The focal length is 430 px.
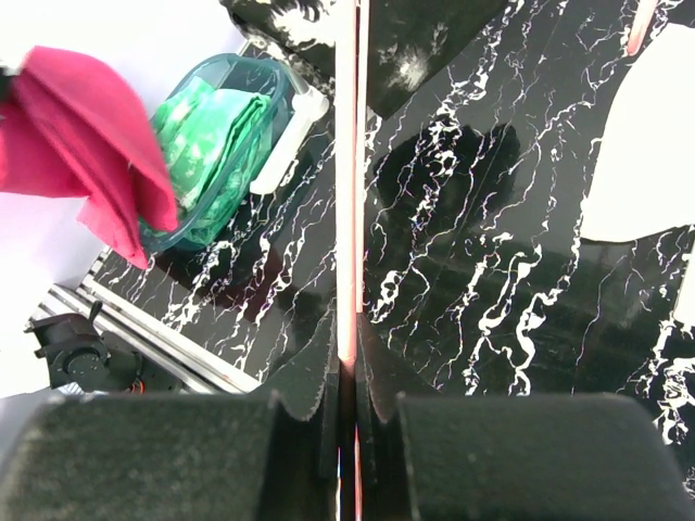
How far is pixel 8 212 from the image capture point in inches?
27.88

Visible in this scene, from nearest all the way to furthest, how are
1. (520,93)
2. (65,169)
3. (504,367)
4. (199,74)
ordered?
(504,367) → (65,169) → (520,93) → (199,74)

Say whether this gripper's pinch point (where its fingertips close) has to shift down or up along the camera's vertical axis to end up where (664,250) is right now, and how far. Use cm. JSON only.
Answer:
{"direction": "up", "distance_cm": 3.5}

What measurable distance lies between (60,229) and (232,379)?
489mm

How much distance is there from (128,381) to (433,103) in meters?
0.60

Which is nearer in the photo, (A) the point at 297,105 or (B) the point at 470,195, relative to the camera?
(B) the point at 470,195

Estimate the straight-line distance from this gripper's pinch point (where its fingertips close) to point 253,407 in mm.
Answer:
110

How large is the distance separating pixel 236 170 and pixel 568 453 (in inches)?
26.59

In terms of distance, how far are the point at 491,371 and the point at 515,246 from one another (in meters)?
0.15

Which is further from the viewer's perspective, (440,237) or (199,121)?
(199,121)

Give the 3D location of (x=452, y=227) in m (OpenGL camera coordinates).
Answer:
(0.128, 0.048, -0.541)

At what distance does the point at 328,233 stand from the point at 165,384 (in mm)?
317

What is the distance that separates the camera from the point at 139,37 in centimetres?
79.0

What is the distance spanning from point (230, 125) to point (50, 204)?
38.6 centimetres

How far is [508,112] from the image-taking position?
58.2cm

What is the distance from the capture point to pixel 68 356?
1.680ft

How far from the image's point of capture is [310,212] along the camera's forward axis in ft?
2.10

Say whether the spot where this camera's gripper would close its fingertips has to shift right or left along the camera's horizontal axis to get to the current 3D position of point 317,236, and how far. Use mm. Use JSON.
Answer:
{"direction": "left", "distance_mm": 47}

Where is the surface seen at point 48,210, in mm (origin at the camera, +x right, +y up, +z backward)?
(-546, 99, -757)

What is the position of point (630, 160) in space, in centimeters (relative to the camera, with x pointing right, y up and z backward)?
(32.2, 12.2, -48.7)

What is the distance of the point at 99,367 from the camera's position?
0.55 meters

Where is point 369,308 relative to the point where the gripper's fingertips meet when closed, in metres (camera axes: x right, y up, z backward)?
(0.024, -0.036, -0.388)

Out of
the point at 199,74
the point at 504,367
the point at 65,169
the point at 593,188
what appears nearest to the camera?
the point at 504,367

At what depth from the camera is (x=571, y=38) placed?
0.59m

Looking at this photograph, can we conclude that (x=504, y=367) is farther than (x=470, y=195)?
No

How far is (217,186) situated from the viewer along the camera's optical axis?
641 mm

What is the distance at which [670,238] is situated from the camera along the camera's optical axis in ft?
1.45
